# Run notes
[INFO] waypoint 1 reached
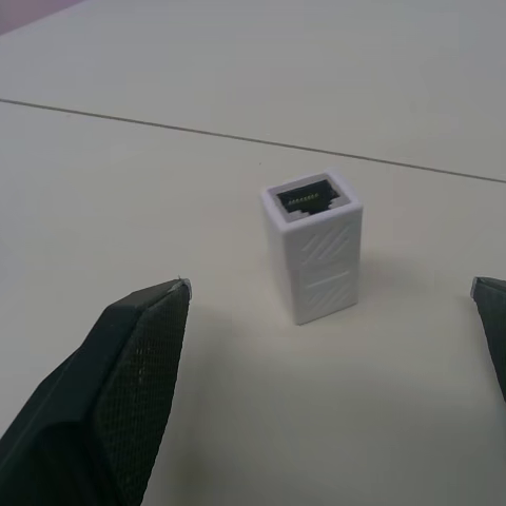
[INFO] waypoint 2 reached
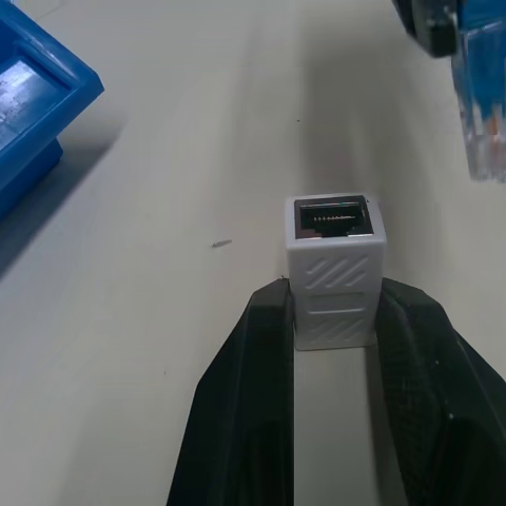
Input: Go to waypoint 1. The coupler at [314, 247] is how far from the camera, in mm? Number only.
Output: 96
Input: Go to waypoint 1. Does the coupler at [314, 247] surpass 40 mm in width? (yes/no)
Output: No
